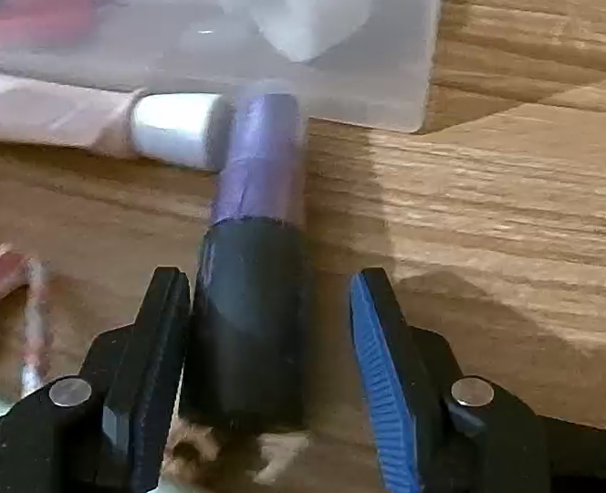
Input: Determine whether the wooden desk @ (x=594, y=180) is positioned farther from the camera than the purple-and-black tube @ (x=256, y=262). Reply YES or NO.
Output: YES
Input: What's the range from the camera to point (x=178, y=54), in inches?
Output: Roughly 5.9 in.
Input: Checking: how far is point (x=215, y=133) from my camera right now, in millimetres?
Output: 144 mm or so.
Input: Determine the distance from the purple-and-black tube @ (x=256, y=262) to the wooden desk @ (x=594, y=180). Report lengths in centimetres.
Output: Estimated: 9.6 cm.
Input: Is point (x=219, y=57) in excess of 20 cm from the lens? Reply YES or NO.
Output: NO
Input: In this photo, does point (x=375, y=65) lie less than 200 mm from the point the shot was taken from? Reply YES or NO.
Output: YES
